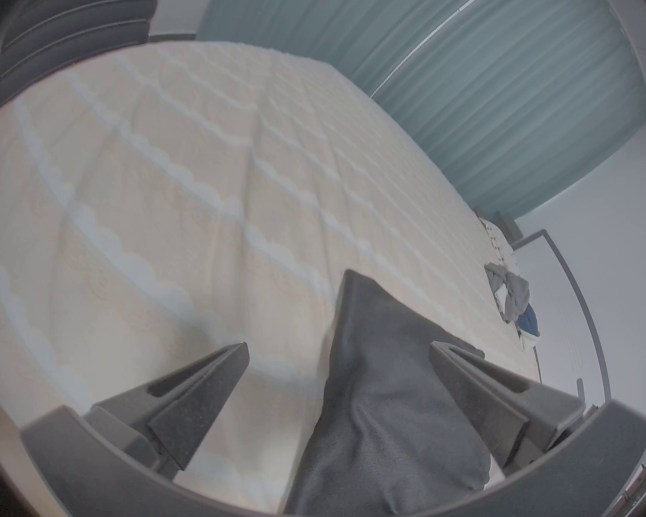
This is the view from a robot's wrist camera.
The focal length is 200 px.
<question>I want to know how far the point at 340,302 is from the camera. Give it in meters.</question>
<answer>The depth is 0.174 m.</answer>
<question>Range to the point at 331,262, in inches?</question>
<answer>Estimated at 7.4 in.</answer>
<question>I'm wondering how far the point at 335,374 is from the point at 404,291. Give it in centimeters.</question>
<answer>14.9 cm or so.</answer>
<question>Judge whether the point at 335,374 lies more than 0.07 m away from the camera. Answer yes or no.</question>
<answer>yes</answer>
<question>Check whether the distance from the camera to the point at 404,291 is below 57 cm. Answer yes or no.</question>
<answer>yes</answer>
